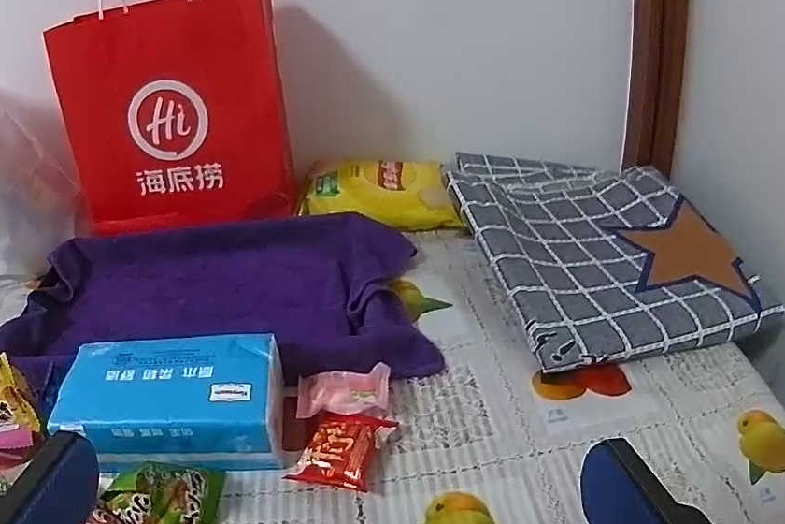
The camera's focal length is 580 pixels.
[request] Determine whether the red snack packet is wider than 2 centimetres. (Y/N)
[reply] Y
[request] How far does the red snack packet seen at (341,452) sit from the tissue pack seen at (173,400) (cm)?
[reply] 11.4 centimetres
